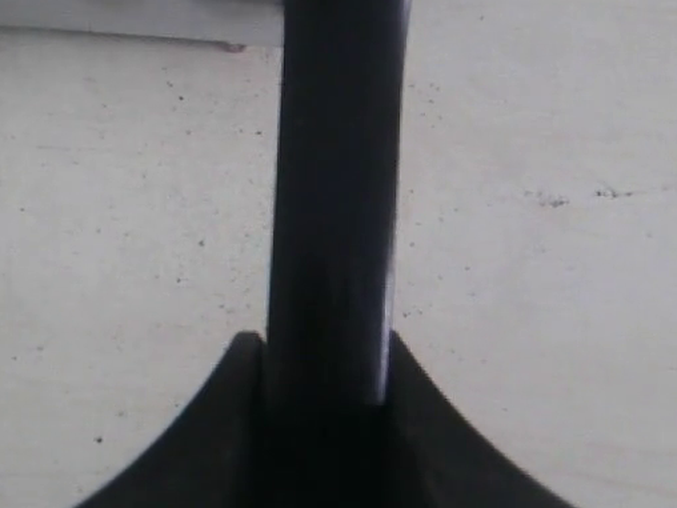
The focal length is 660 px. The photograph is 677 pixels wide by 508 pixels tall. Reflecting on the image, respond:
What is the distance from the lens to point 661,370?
175 millimetres

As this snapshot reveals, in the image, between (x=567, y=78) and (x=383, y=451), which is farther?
(x=567, y=78)

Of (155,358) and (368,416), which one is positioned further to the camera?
(155,358)

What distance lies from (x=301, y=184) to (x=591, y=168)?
110 mm

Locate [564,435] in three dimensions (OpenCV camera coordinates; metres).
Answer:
(0.057, 0.046, 0.174)

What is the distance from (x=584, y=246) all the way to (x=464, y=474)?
0.112 m

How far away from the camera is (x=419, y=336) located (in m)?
0.171

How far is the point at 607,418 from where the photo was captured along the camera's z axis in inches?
6.88

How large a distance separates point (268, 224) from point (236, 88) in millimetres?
36

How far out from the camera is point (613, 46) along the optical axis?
170 mm

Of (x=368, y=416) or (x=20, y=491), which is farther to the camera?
(x=20, y=491)

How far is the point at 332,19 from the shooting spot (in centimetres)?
8.5

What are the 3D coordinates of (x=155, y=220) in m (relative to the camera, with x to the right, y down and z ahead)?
(-0.047, -0.008, 0.166)

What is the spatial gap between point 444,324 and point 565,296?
3.2 centimetres

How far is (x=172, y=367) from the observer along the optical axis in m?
0.168

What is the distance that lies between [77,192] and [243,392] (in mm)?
96

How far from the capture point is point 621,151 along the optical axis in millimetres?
171

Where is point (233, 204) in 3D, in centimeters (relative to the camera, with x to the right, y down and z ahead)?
(-2.7, -1.3, 16.6)

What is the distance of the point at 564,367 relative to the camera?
174mm

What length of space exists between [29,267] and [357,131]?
114mm

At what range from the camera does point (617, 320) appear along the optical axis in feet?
0.569
